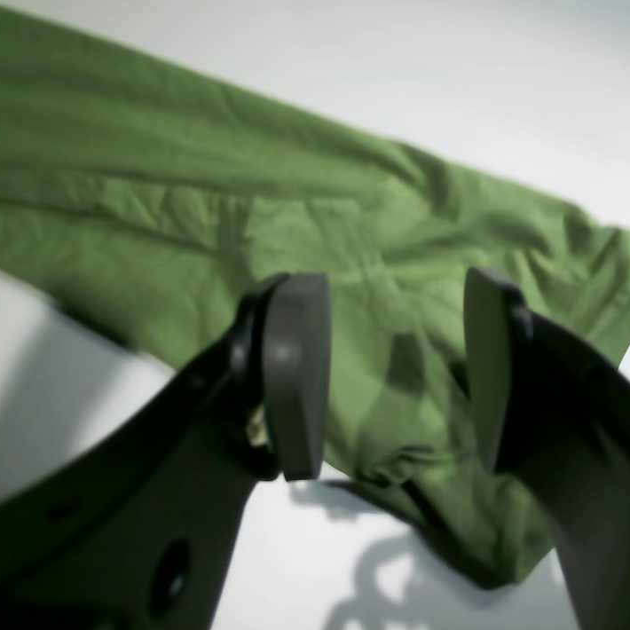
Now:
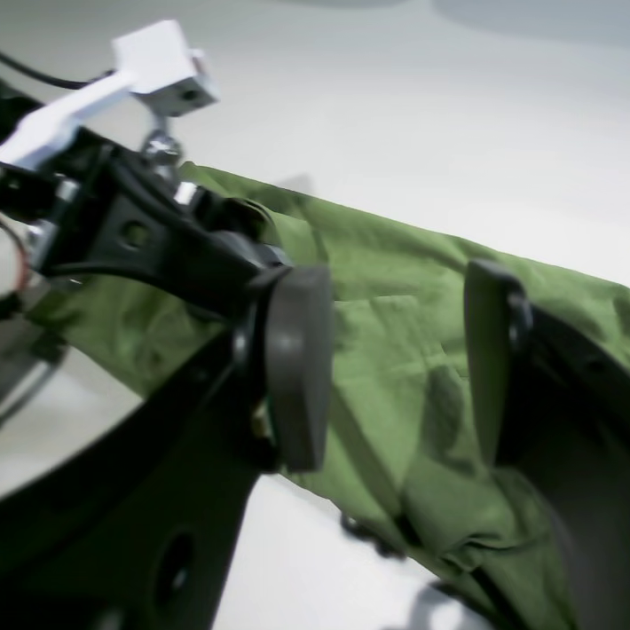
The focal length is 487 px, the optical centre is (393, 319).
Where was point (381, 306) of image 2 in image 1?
[318, 211]
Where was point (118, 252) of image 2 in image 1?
moved
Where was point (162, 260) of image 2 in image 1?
moved
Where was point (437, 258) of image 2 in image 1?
[380, 164]
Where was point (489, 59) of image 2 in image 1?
out of view
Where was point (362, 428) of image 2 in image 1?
hidden
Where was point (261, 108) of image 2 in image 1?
out of view
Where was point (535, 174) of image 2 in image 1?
[494, 76]
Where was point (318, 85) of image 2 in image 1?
out of view
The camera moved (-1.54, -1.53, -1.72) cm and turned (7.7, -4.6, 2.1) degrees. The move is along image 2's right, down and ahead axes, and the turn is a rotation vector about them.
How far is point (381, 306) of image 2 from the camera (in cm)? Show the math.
Match in image 1: (318, 211)
Lens distortion: small
Corrected for the turn = (318, 211) rotated by (-7.7, 4.6, -2.1) degrees = (356, 281)
Shift in x = 356 − 381 = -25 px
Pixels from centre = 356 − 393 = -37 px
Depth = (focal length × move right − pixels from centre × move ahead) / shift = (487 × (-1.54) − (-37) × (-1.72)) / (-25) = (-749.98 − 63.64) / (-25) = -813.62 / (-25) = 32.5 cm
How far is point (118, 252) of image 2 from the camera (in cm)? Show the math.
Match in image 1: it moved, so can't triangulate
Depth ≈ 21.5 cm
